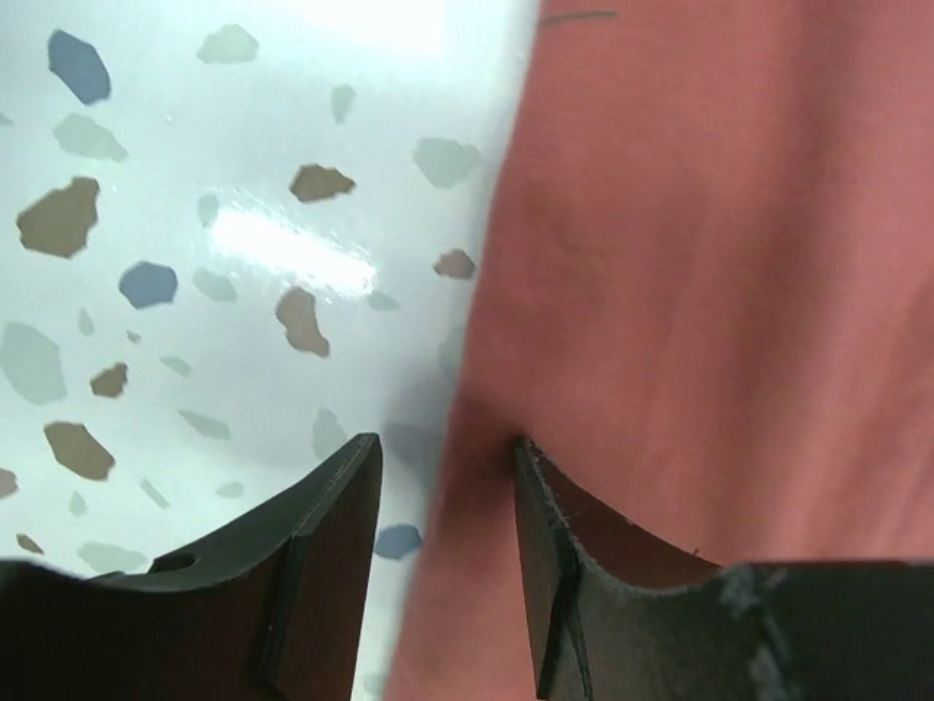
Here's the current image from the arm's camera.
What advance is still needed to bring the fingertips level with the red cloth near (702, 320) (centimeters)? 2.4 cm
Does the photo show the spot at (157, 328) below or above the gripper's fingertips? Above
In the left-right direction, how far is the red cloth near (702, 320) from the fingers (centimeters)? Right: 6.7 cm
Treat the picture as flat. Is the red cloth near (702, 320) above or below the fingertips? Above
